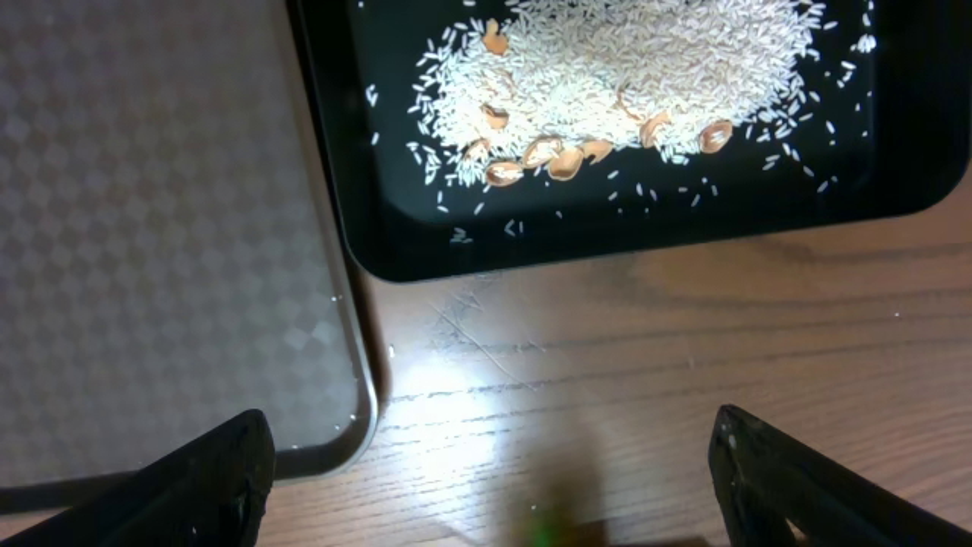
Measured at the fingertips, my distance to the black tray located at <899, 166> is 10.5 in.
